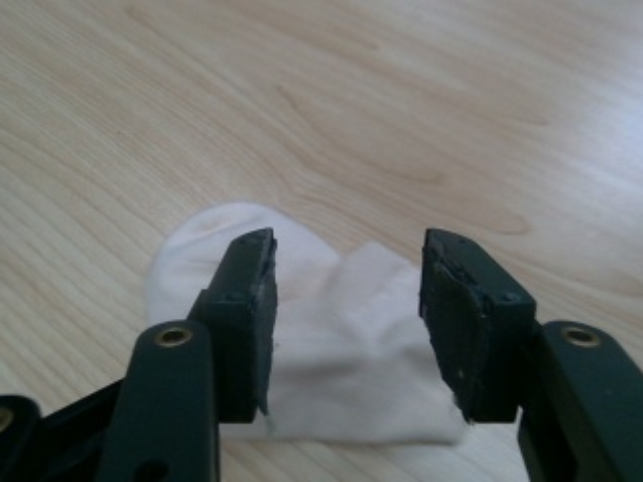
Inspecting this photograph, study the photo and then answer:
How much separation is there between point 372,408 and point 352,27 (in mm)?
210

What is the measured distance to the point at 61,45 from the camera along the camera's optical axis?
0.808ft

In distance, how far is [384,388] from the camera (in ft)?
0.492

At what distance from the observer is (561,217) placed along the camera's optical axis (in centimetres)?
18.9

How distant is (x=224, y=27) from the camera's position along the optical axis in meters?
0.254

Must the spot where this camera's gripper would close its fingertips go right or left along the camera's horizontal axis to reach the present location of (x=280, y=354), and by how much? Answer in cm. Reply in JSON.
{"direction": "left", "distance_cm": 2.1}

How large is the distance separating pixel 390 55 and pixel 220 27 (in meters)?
0.101

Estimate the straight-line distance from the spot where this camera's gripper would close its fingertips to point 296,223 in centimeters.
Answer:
7.7

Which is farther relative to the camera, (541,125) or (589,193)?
(541,125)

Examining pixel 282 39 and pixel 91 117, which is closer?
pixel 91 117

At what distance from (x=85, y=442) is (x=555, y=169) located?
0.684 feet

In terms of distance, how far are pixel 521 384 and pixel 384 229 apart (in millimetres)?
114

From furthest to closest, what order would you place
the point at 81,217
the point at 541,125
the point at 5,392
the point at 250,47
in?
the point at 250,47 → the point at 541,125 → the point at 81,217 → the point at 5,392

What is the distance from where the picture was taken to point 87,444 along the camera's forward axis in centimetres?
6.1

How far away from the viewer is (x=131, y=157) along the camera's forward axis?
0.205 meters

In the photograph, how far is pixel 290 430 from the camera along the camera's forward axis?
5.77 inches

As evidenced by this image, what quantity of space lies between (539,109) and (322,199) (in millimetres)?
123

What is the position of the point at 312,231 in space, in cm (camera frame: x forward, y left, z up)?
(18.5, 0.4, 0.4)

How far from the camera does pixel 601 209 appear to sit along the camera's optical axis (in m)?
0.191

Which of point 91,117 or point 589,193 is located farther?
point 91,117

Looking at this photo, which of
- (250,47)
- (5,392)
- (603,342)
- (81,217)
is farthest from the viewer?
(250,47)

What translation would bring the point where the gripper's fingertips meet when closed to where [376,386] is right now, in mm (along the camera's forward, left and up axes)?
(38, -12, -44)

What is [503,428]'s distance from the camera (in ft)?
0.481

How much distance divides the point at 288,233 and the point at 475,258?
106 mm

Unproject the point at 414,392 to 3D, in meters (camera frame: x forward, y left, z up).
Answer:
(0.150, -0.032, -0.052)

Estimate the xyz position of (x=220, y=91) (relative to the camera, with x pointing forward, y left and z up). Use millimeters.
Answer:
(227, 53, 78)

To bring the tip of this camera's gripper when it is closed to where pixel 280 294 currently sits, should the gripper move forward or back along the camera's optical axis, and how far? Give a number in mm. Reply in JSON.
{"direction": "forward", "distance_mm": 58}
